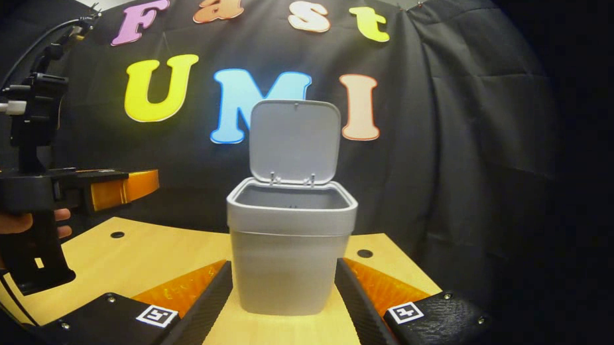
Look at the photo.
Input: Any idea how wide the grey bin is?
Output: 19.1 cm.
